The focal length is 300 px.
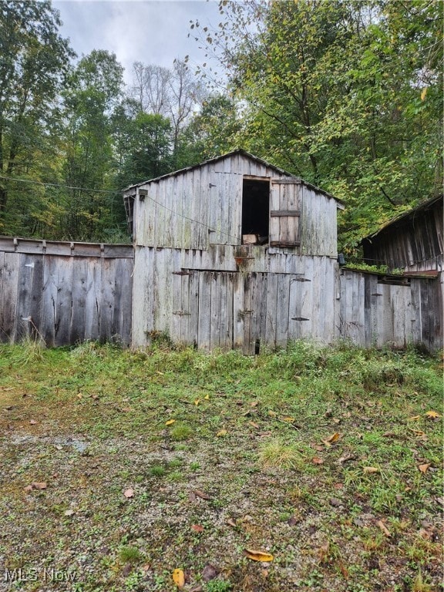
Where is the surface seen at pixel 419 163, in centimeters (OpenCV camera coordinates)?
(596, -401, 908)

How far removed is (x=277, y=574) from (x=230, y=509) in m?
0.59

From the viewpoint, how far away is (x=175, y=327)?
7.09 m

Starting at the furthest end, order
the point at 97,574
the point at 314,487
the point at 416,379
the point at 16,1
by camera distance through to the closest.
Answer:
the point at 16,1
the point at 416,379
the point at 314,487
the point at 97,574

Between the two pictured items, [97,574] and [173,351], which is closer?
[97,574]

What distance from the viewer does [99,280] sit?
702 centimetres

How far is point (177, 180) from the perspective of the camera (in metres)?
7.27

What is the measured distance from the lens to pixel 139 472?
106 inches

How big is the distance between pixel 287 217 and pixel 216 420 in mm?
5392

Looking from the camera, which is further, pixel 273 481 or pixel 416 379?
pixel 416 379

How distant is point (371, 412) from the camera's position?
4129mm

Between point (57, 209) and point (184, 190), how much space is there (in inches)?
450

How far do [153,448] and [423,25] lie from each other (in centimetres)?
1073

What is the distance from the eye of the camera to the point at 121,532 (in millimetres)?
2008

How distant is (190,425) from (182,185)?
5614 mm

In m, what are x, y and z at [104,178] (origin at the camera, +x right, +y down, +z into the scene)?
(-7.19, -7.19, 18.42)

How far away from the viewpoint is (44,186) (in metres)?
14.3

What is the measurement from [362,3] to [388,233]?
8139 mm

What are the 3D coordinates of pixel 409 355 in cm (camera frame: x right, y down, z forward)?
(452, 144, 725)

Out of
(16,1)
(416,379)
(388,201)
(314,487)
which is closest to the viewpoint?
(314,487)

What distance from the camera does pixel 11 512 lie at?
85.2 inches

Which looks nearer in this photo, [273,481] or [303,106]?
[273,481]

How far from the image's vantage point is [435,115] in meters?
8.56
